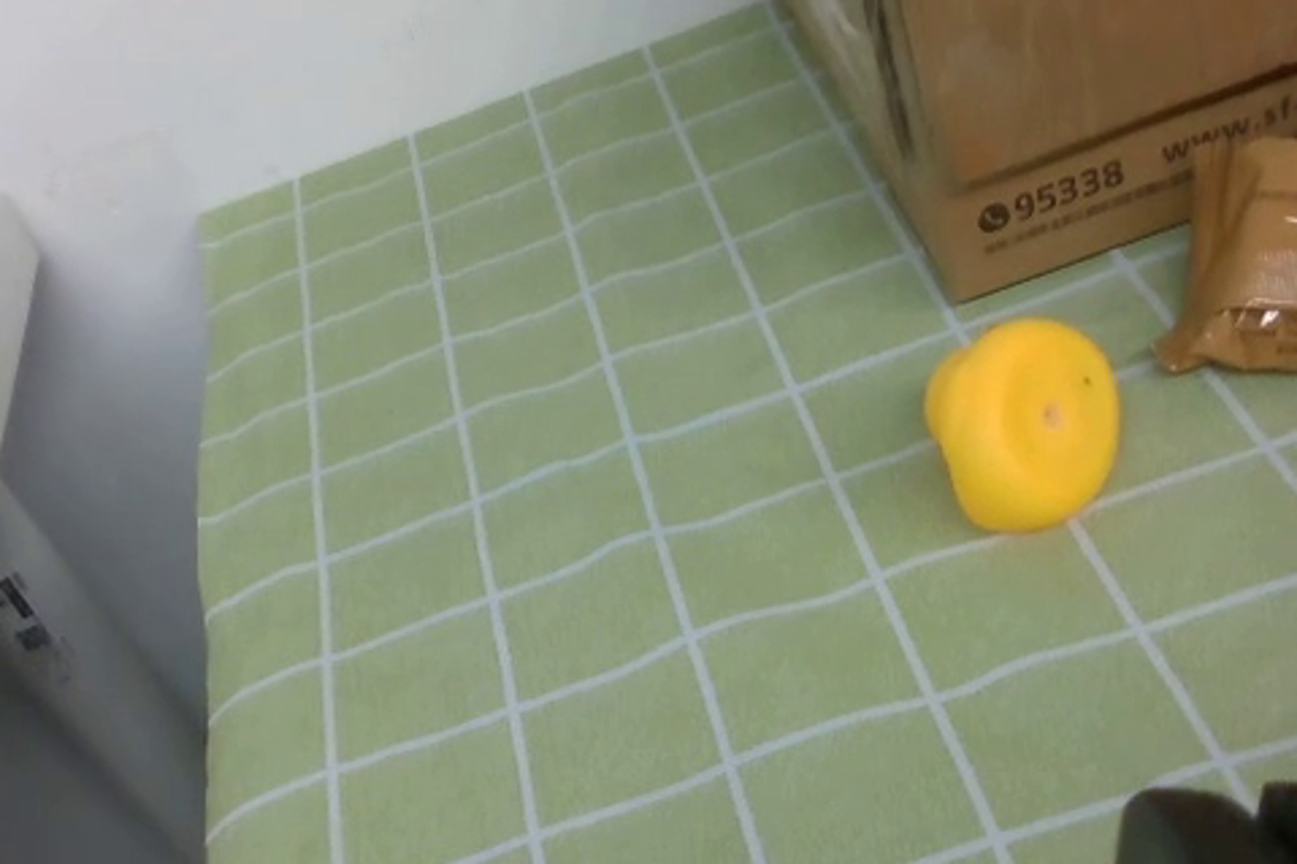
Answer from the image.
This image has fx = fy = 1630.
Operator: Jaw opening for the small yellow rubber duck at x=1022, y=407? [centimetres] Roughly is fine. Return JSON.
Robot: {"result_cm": 4}
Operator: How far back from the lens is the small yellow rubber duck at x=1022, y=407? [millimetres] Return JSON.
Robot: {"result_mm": 383}
